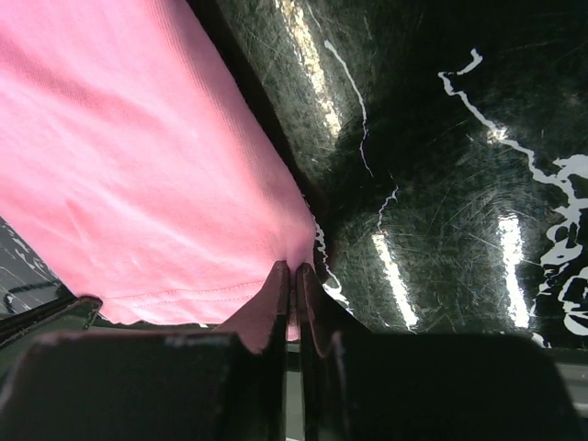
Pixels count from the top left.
distance from camera to the surface at x=31, y=94? Use centimetres.

13.7 cm.

distance from camera to the surface at x=3, y=266? Use centimetres.

29.9 cm.

distance from camera to the surface at x=275, y=197? Use centimetres.

12.7 cm.

distance from camera to the surface at x=521, y=310? Use centimetres.

13.6 cm.

distance from camera to the surface at x=195, y=169? Use centimetres.

13.4 cm.

